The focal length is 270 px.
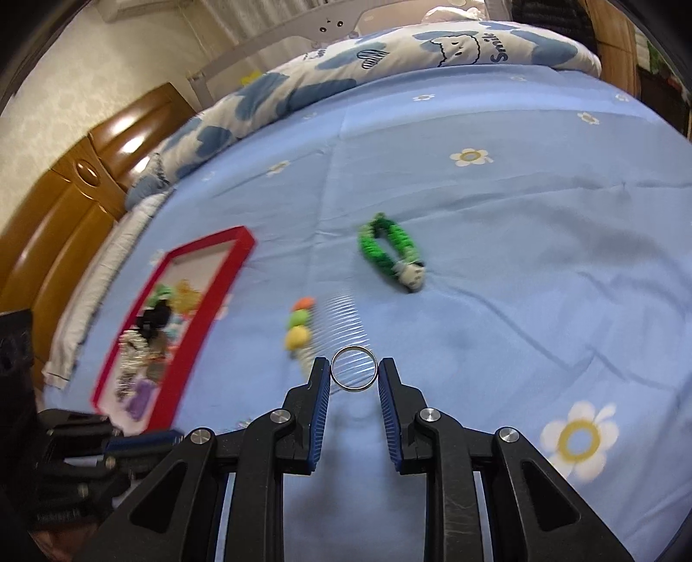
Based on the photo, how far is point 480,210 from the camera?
0.683ft

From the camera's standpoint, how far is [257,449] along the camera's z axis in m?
0.06

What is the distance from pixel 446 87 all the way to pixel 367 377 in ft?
2.15

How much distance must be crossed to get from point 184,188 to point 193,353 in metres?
0.73

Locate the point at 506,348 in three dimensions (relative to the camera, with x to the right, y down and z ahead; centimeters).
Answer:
(9.1, 3.0, 13.6)

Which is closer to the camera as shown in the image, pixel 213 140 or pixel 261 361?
pixel 261 361

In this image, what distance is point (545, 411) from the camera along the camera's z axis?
104mm

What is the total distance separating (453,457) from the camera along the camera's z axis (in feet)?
0.19

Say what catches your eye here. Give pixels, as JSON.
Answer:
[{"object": "metal ring", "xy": [354, 368]}]

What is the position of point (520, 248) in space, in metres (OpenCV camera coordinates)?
(0.128, -0.037, 0.171)

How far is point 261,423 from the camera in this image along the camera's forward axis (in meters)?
0.07

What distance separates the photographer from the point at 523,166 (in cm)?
22.1

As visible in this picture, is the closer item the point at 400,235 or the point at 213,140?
the point at 400,235

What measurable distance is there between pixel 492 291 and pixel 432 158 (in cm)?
20.1

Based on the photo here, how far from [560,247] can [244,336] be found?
0.894ft

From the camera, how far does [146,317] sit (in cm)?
28.9

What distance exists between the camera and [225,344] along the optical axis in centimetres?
22.3

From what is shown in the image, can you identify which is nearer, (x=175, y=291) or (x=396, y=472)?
(x=396, y=472)
